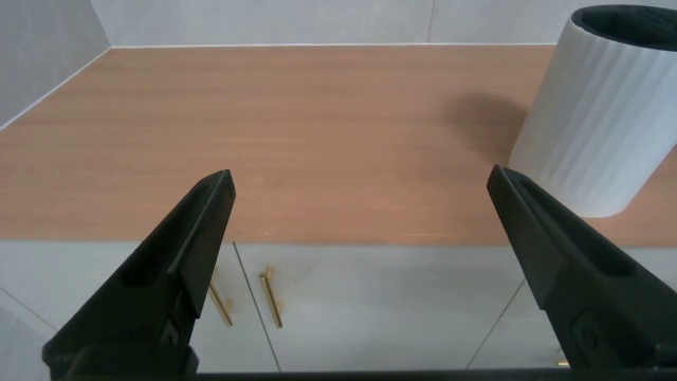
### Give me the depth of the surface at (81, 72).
735 mm.

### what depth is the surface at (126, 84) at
689 mm.

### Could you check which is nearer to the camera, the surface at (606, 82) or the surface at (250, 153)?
The surface at (606, 82).

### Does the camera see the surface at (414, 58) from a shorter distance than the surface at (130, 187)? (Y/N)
N.

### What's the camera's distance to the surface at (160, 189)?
456 mm.

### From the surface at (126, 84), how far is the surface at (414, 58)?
611 mm.

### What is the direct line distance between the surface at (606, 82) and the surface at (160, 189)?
514 mm.

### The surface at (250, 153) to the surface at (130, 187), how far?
167 mm.

